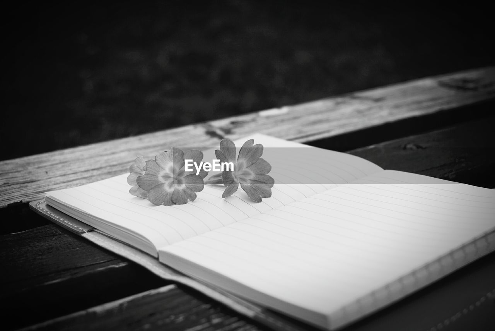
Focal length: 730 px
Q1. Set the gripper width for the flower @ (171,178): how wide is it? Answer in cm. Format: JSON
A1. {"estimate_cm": 3.0}

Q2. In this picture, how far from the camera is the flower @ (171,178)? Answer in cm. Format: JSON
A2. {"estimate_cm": 33.1}

